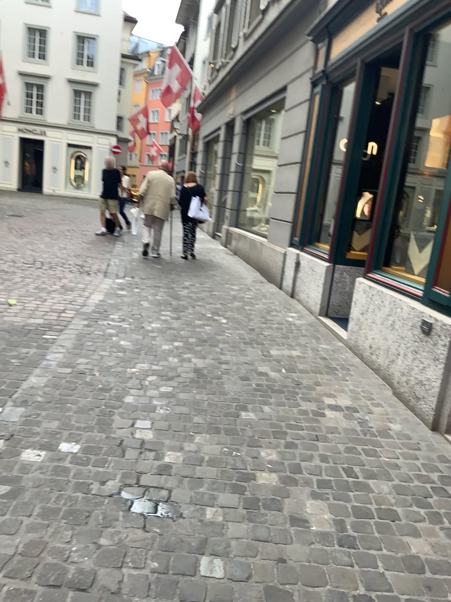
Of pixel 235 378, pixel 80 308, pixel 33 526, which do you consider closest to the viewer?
pixel 33 526

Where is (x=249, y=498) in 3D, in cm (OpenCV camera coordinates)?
(11, 91, 223)

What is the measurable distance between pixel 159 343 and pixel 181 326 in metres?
0.54

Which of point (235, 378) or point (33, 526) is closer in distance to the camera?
point (33, 526)

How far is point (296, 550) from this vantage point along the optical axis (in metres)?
1.94

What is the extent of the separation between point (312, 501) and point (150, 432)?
37.0 inches

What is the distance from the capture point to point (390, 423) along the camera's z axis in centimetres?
313

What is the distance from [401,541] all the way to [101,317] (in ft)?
10.9

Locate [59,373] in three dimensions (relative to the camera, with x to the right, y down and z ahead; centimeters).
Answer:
(-110, 53, 332)

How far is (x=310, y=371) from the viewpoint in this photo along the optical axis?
3.93 metres

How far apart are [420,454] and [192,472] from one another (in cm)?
129

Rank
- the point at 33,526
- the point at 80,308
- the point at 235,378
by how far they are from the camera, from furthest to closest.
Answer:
the point at 80,308
the point at 235,378
the point at 33,526

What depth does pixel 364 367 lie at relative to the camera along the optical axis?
4176mm

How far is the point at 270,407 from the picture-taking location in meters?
3.22

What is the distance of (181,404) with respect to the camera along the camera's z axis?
3.12 m

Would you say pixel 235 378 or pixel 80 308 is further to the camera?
pixel 80 308

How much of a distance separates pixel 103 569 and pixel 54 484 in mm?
548

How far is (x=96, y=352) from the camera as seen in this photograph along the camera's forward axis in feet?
12.5

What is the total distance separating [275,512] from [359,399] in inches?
59.1

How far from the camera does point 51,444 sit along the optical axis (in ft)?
8.09

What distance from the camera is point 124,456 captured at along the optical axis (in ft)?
8.06

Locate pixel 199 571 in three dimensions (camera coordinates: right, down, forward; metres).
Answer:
(-0.09, 0.98, 1.78)
